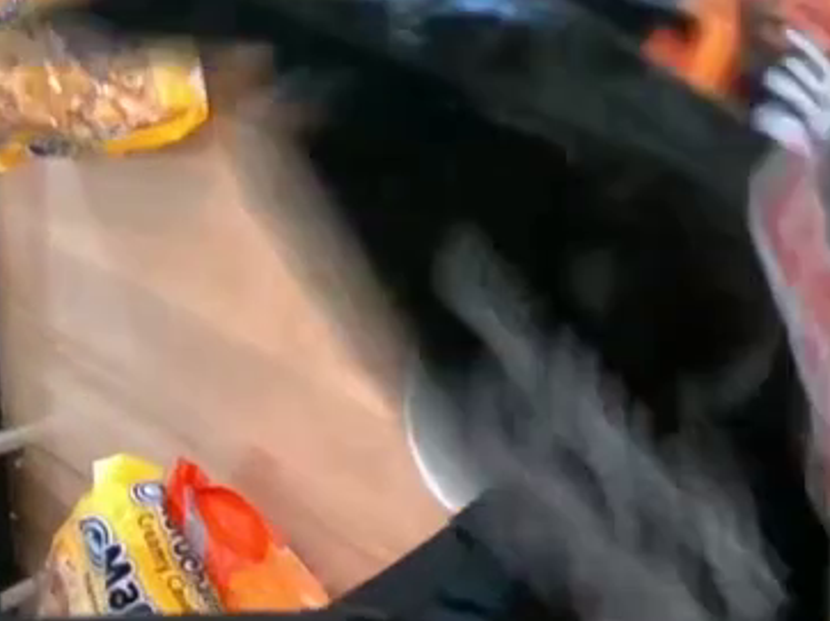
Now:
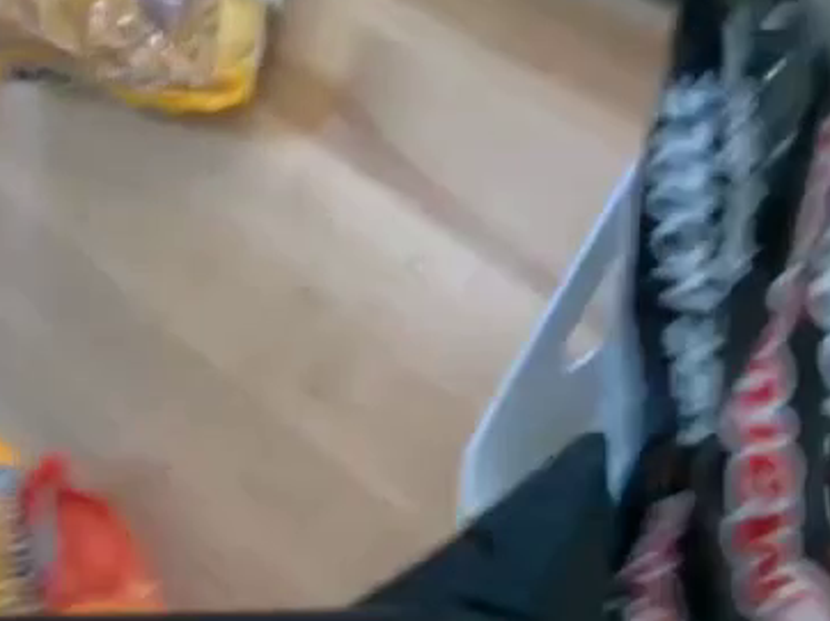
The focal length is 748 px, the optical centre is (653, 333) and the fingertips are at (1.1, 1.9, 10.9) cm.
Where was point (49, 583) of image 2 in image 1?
[208, 562]
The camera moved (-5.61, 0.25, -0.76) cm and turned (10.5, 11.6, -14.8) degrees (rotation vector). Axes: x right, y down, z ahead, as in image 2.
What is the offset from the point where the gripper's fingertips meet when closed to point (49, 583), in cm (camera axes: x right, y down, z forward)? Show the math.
Match in image 1: (208, 562)
Lens distortion: small
With the camera's turn undone = (208, 562) rotated by (-10.5, -11.6, 14.8) degrees = (-151, 599)
Disparity in x = -151 - 49 = -200 px
Pixels from centre = -151 - 653 = -804 px
Depth = (focal length * move right - pixels from centre * move ahead) / disparity = (748 * (-5.61) - (-804) * (-0.76)) / (-200) = (-4196.28 - 611.04) / (-200) = -4807.32 / (-200) = 24.0 cm
Right of the camera: about -19.7 cm
Down from the camera: about 8.2 cm
From the fingertips = (right, down, depth) - fingertips = (-19.7, 8.2, 24.0) - (1.1, 1.9, 10.9) = (-20.8, 6.3, 13.1) cm
Would the fingertips close on that exact spot? no
